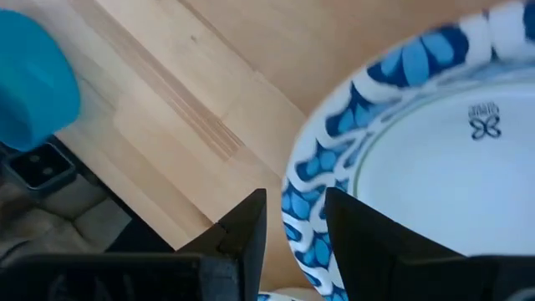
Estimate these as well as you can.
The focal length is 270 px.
1. How far off are the gripper fingertips from the blue-patterned bowl at (474, 53)?
(a) 0.324 m (b) 0.075 m (c) 0.156 m (d) 0.036 m
b
2. Would a move to the left bring the gripper in line with the blue-rimmed bowl at (456, 57)?
(a) Yes (b) No
b
3. In the wrist camera, up or down from the end effector centerline, how far is the blue-rimmed bowl at (456, 57)?
(a) up: 0.054 m (b) down: 0.054 m
a
4. The blue-rimmed bowl at (456, 57) is how far from the camera?
(a) 0.077 m (b) 0.053 m
a
